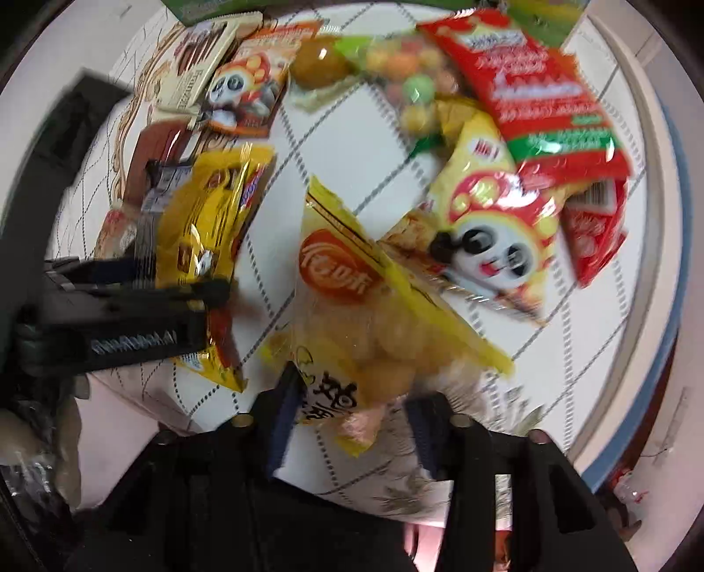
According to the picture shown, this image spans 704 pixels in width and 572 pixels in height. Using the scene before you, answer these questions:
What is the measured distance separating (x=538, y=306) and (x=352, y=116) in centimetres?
12.6

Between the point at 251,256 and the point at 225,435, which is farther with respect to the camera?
the point at 251,256

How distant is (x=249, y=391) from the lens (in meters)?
0.144

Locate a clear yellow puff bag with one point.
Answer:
[373,335]

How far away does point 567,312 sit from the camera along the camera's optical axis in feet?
0.331

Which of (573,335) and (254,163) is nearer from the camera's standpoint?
(573,335)

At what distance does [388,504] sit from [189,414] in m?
0.149

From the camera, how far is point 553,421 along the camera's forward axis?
10.8cm

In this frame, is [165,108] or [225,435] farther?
[165,108]

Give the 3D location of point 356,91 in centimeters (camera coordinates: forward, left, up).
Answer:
(10.9, -0.4, 10.5)

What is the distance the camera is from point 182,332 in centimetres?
7.7

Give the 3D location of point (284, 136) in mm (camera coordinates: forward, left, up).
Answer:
(124, 34, 86)

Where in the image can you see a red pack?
[540, 93]

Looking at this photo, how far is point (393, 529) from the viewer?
0.427 ft

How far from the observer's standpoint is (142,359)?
67 mm

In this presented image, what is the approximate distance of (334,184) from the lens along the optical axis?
0.119 m

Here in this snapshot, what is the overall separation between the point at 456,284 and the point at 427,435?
6.2 centimetres

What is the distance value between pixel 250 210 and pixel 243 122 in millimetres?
60

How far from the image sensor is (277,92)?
12.3 cm
